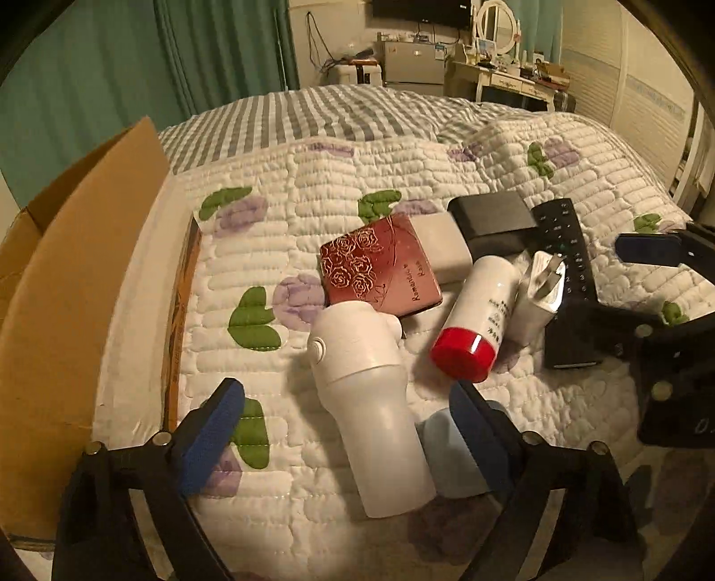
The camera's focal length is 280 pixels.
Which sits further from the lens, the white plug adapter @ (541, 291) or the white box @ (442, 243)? the white box
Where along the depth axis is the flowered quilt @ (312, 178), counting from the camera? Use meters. 0.213 meters or so.
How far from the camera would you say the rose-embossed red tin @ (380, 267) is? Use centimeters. 16.8 centimeters or so.
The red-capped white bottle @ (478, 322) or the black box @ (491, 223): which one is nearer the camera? It's the red-capped white bottle.
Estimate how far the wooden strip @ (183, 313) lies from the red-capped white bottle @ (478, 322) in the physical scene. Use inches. Somewhere around 7.0 inches.
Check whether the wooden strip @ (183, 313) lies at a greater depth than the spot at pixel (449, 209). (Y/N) N
